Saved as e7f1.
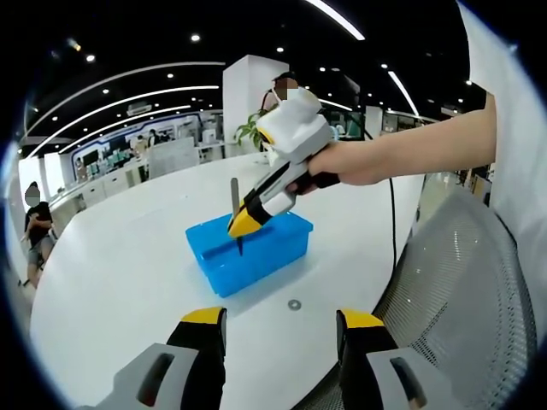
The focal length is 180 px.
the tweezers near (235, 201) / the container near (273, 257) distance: 92 millimetres.
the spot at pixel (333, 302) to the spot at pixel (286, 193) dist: 149 millimetres.
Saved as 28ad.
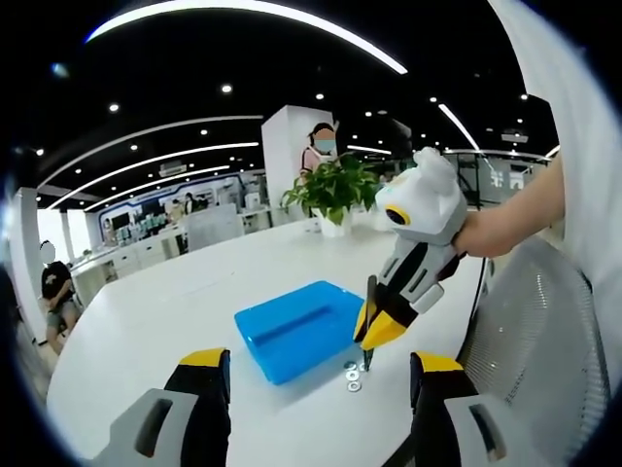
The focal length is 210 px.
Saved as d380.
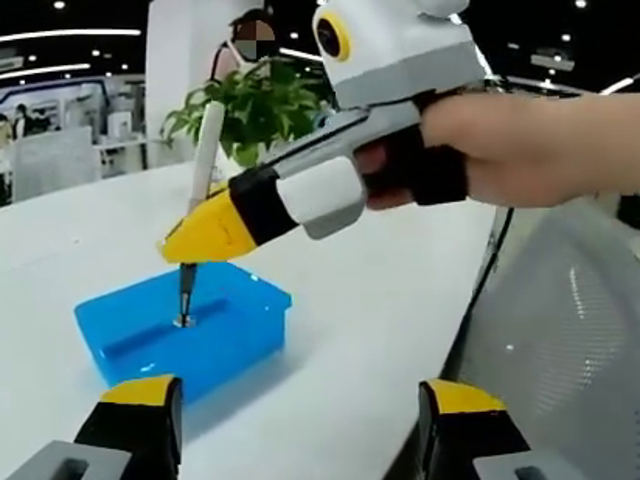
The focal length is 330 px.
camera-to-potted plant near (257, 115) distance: 703 millimetres.
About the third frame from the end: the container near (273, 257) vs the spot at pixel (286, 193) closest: The spot at pixel (286, 193).
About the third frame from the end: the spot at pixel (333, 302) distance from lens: 210 millimetres.
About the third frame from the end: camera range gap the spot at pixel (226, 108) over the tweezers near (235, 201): 2729 millimetres.
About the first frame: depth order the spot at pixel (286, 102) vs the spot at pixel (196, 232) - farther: The spot at pixel (196, 232).
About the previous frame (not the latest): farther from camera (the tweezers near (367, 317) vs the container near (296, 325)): The container.
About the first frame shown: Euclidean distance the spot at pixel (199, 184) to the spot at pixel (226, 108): 3247 millimetres.
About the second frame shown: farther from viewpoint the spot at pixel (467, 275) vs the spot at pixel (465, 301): The spot at pixel (467, 275).
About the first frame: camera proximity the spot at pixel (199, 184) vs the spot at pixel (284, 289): The spot at pixel (284, 289).
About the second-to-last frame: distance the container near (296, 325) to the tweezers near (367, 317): 160 millimetres.
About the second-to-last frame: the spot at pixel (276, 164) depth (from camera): 3264 millimetres.
